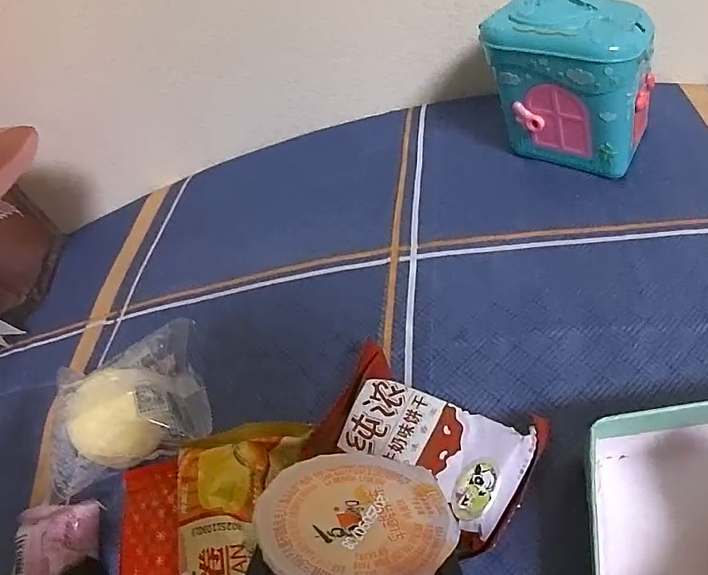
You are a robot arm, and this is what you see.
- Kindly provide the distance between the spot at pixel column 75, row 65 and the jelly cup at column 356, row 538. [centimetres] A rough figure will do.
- About 41 cm.
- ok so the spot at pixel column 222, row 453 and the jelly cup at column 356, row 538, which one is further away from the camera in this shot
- The spot at pixel column 222, row 453 lies farther out.
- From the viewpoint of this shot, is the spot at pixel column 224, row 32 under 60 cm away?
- Yes
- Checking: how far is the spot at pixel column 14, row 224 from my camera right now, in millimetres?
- It's 363 mm away.
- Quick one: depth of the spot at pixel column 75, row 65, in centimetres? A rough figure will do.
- It's about 33 cm away.
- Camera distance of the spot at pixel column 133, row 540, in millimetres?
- It's 188 mm away.
